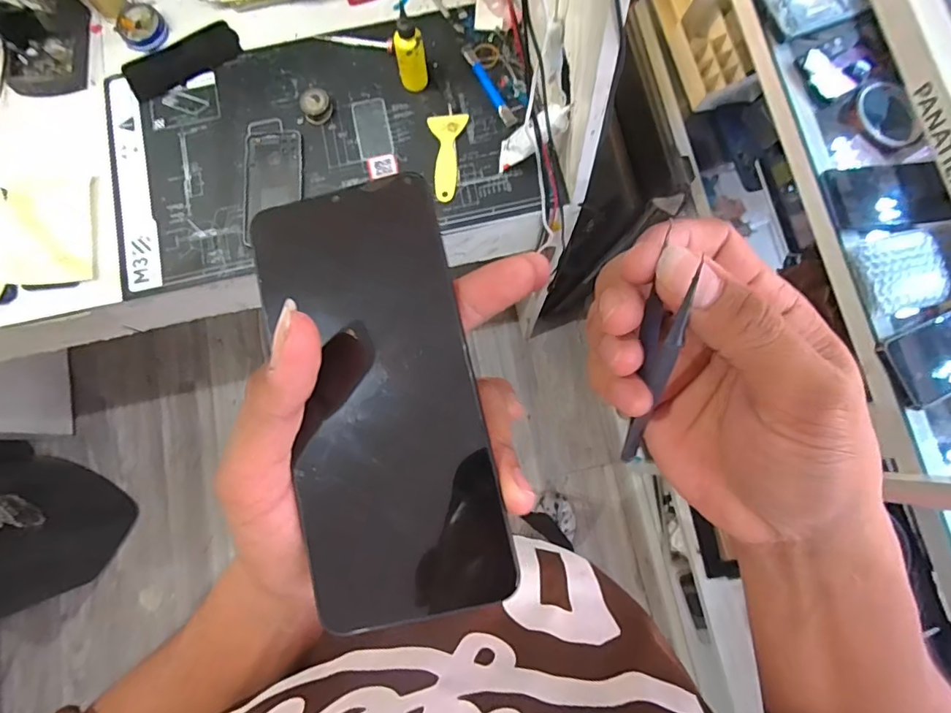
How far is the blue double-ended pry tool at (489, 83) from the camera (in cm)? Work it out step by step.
Edge pixels: (464, 47), (513, 125)
Physical size across the line of sight ≈ 12.4 cm
Size in pixels = sqrt((513 - 464)^2 + (125 - 47)^2) = 92 px
Focal length ≈ 490 px
Distance from the camera = focal length * physical size / size in pixels = 490 * 12.4 / 92 = 66.0 cm
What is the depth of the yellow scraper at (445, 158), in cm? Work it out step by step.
Edge pixels: (447, 114), (447, 202)
Physical size across the line of sight ≈ 11.8 cm
Size in pixels = 202 - 114 = 88 px
Distance from the camera = focal length * physical size / size in pixels = 490 * 11.8 / 88 = 65.7 cm
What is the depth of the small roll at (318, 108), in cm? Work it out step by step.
Edge pixels: (316, 87), (316, 125)
Physical size across the line of sight ≈ 5.2 cm
Size in pixels = 125 - 87 = 38 px
Distance from the camera = focal length * physical size / size in pixels = 490 * 5.2 / 38 = 67.1 cm
